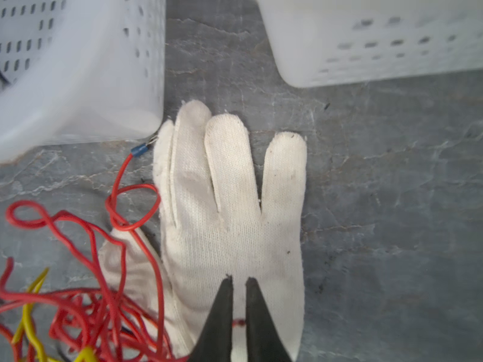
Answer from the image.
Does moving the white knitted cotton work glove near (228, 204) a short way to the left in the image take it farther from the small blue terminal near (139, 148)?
no
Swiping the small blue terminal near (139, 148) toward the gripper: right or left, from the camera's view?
right
